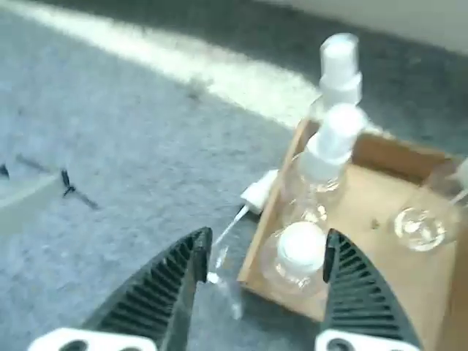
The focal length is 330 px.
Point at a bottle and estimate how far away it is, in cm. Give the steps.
Pixel: (340, 84)
Edges: (322, 74), (361, 81)
Span in the image = √((361 - 322)² + (81 - 74)²) = 40 px
Physical span ≈ 2.5 cm
Depth = focal length · physical span / span in the image = 330 · 2.5 / 40 = 20.6 cm
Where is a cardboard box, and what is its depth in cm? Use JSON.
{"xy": [428, 281], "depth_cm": 25.2}
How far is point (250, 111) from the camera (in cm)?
34.4
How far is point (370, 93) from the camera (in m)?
0.342
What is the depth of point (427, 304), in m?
0.245
